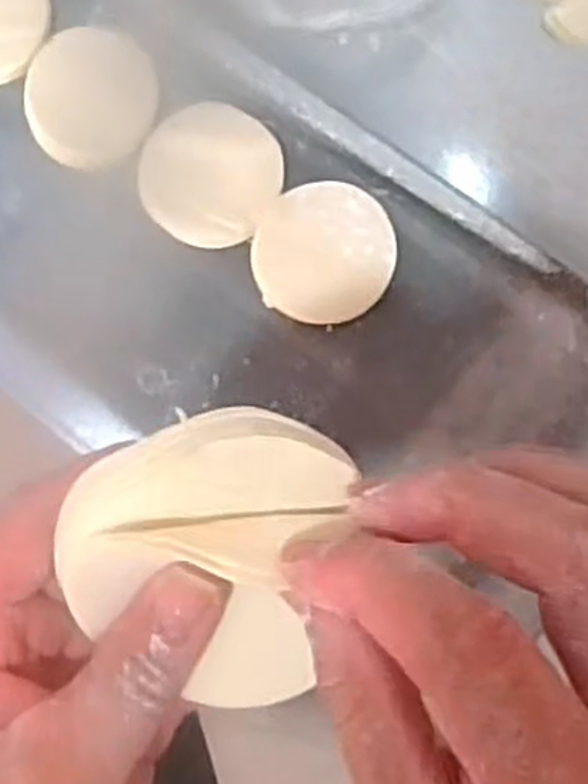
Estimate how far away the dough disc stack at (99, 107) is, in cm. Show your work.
Opposite edges: (91, 26), (91, 171)
Real size ≈ 9.2 cm
Size in the image = 171 − 26 = 145 px
Focal length ≈ 1020 px
Distance = focal length × real size / size in the image = 1020 × 9.2 / 145 = 64.7 cm
